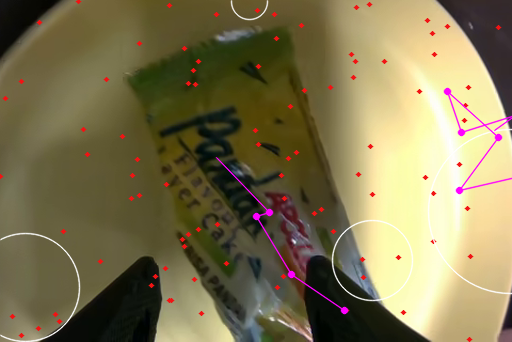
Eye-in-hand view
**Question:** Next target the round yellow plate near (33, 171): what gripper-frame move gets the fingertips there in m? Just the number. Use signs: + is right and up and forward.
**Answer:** -0.047, 0.030, 0.003

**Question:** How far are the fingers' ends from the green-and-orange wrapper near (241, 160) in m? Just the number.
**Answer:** 0.031

